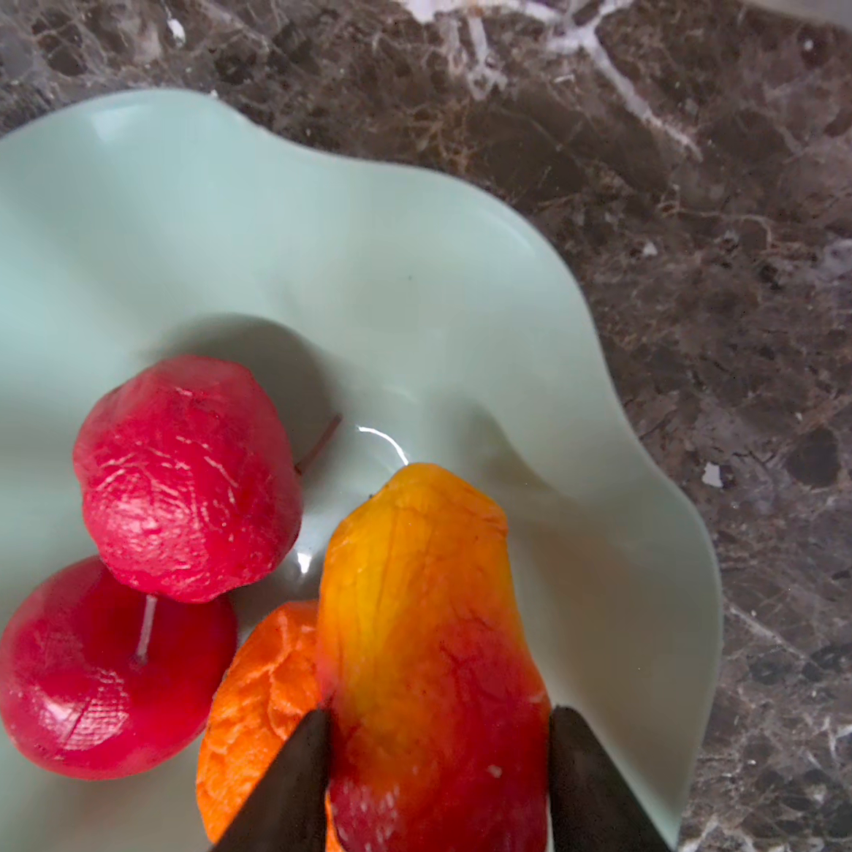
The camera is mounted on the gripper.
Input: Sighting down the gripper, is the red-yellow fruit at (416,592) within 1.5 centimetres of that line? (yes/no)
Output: no
